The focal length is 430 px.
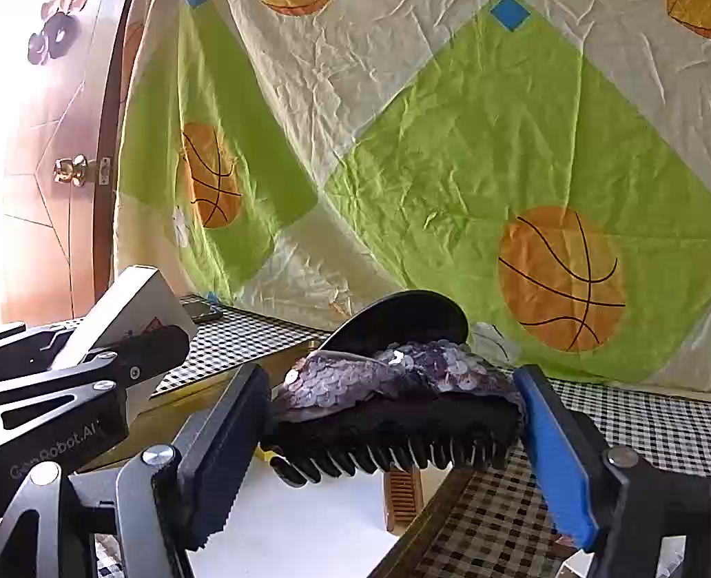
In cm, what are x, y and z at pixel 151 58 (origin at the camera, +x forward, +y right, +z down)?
(61.6, -37.7, -40.2)

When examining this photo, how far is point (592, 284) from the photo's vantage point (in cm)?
41.2

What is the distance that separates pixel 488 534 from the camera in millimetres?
229

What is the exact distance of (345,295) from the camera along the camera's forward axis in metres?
0.57

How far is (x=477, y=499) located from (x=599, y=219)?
315mm

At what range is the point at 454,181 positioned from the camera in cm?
46.0

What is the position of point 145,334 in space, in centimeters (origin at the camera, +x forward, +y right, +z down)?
(16.2, -8.8, 2.0)

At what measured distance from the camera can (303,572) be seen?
7.50 inches

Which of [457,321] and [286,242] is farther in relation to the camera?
[286,242]

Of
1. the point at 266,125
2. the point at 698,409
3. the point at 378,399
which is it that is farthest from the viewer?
the point at 266,125

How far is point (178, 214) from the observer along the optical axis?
657 mm

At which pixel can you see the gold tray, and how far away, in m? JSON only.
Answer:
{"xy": [418, 528], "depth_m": 0.185}

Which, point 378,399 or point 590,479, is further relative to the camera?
point 378,399

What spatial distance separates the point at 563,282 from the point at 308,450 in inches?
15.83

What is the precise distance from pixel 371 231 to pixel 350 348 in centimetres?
41.1

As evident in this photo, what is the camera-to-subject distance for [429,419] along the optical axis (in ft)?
0.33

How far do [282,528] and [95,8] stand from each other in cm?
102.8

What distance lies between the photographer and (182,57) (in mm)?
592
